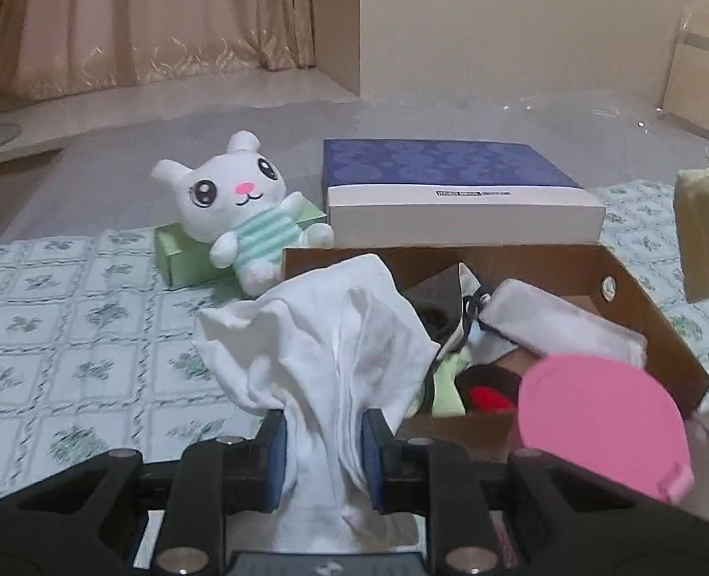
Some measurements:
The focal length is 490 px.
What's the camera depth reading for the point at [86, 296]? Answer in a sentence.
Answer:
The distance from the camera to the point at [86, 296] comes out to 48.4 cm.
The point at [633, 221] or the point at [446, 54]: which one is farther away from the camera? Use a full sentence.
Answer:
In this photo, of the point at [633, 221] and the point at [446, 54], the more distant one is the point at [446, 54].
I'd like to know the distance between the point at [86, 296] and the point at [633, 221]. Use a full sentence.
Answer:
distance from the point at [86, 296] to the point at [633, 221] is roughly 75.9 cm
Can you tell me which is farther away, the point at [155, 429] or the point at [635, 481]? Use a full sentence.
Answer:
In terms of distance to the camera, between the point at [155, 429] and the point at [635, 481] the larger belongs to the point at [155, 429].
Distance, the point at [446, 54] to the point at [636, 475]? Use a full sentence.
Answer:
The segment joining the point at [446, 54] and the point at [636, 475] has a length of 136.1 cm.
